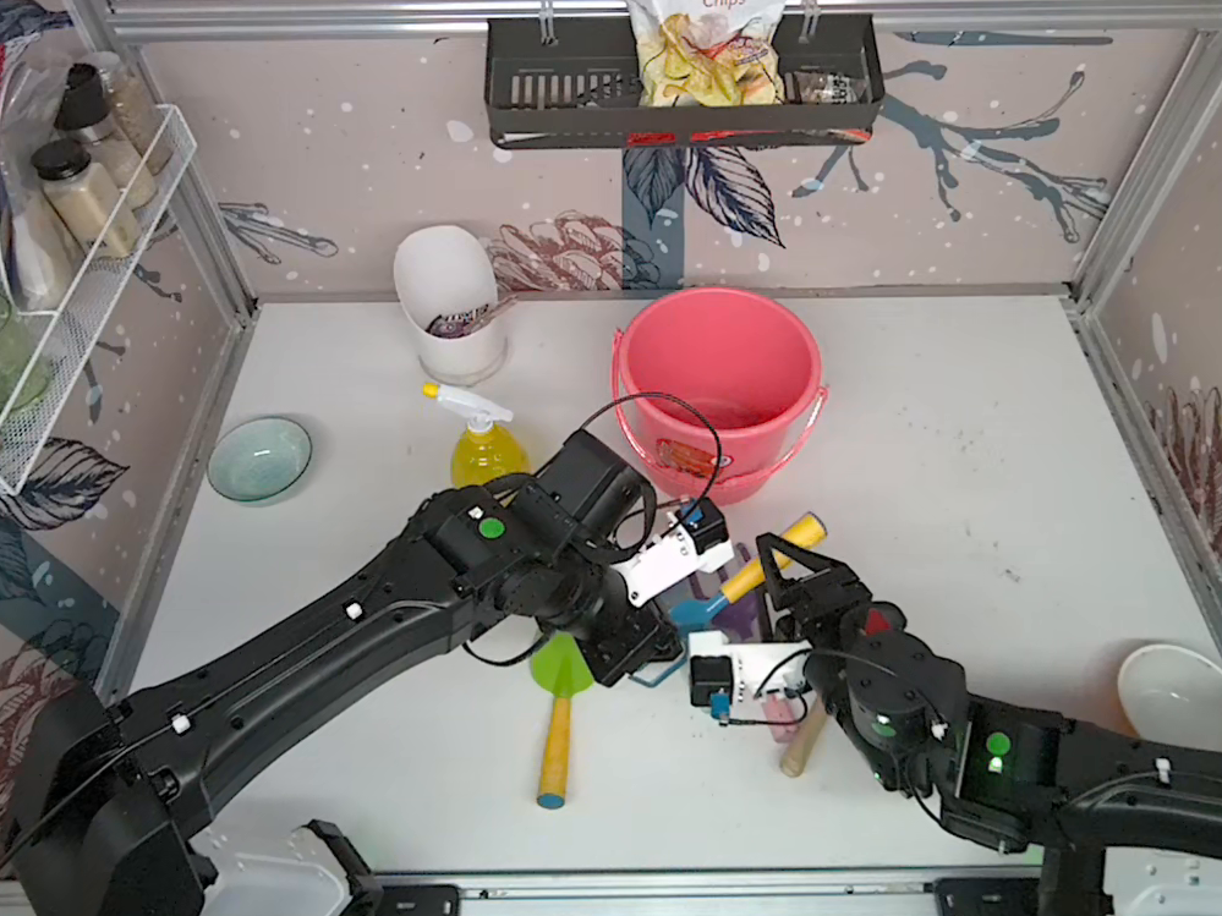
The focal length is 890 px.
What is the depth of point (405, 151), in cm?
111.0
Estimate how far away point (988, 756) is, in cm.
58.1
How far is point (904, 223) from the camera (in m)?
1.222
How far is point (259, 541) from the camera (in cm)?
98.6
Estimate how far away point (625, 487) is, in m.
0.611
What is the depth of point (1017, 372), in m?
1.159
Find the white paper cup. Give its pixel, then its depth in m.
(442, 270), 1.081 m
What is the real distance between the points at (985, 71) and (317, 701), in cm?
99.1
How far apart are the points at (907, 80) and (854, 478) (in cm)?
47.6
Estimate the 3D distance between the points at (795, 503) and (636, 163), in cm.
47.4
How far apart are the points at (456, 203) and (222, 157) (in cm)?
29.1
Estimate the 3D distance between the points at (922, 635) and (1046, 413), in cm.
38.0
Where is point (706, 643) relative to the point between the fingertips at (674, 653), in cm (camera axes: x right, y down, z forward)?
2.0, -2.8, -6.3
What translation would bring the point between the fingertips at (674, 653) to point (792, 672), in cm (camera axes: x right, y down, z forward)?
8.7, -0.3, -5.3
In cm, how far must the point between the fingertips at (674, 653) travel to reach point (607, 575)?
13.2
